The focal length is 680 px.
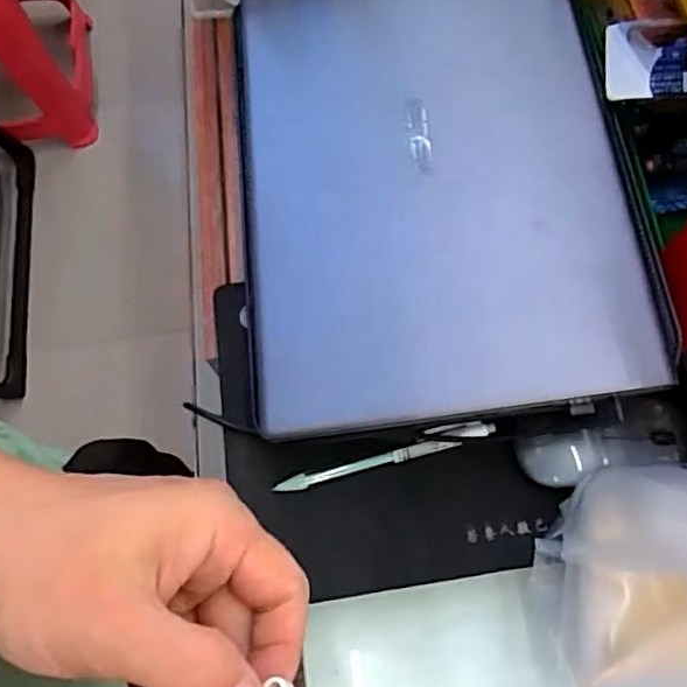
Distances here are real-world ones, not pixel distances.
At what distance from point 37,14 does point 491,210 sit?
61.88 inches

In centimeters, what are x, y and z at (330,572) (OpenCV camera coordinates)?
(-0.7, 13.4, 40.7)

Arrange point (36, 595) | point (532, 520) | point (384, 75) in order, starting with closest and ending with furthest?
point (36, 595) → point (532, 520) → point (384, 75)

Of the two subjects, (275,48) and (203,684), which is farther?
(275,48)

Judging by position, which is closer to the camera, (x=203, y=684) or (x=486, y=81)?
(x=203, y=684)

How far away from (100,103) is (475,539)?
153.6 centimetres

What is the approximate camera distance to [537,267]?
15.15 inches

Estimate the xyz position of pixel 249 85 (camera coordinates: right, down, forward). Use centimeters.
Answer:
(-6.5, -18.0, 47.1)

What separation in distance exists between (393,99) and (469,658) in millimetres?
352

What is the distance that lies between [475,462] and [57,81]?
4.372ft

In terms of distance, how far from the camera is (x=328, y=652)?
1.391 feet

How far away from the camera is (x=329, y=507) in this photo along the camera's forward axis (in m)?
0.418

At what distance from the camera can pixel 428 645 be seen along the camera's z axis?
0.416 m

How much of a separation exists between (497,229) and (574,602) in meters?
0.207

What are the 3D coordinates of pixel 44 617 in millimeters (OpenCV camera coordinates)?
(-84, 77, 199)

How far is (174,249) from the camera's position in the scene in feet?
5.163

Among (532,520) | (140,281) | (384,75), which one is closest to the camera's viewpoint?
(532,520)

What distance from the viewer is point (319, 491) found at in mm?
420

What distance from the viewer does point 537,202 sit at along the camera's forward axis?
392mm

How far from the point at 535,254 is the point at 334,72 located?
199 millimetres

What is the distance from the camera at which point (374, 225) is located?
42.1 centimetres

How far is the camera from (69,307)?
1.538 meters

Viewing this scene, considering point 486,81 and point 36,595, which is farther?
point 486,81
